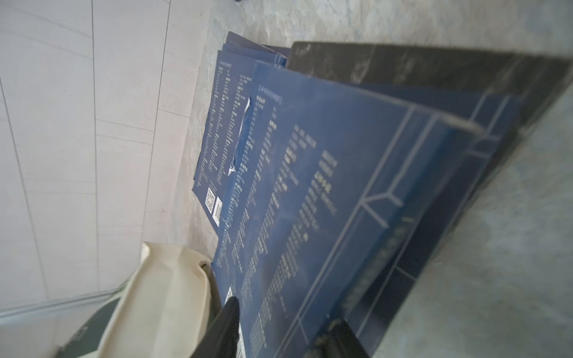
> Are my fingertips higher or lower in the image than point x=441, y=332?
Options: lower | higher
higher
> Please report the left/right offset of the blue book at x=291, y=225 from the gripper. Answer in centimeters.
right by 0.5 centimeters
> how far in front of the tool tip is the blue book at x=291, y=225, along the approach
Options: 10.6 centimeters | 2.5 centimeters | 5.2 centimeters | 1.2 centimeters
1.2 centimeters
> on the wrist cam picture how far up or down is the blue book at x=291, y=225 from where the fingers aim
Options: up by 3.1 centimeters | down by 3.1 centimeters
up by 3.1 centimeters
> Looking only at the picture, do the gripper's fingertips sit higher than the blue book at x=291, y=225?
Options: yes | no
no
